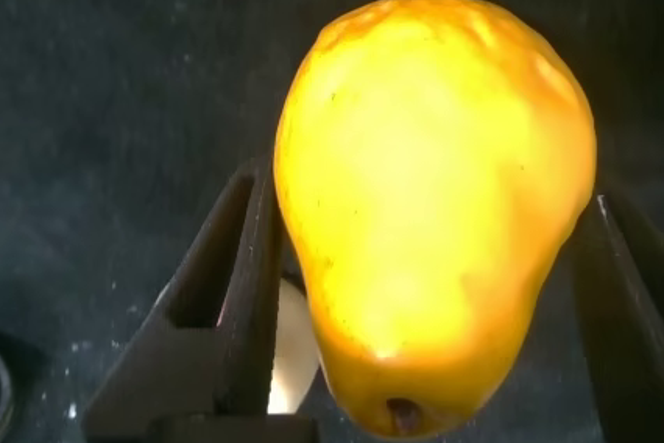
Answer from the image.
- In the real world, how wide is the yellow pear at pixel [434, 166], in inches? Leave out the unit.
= 2.3
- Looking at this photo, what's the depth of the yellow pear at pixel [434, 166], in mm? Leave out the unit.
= 88
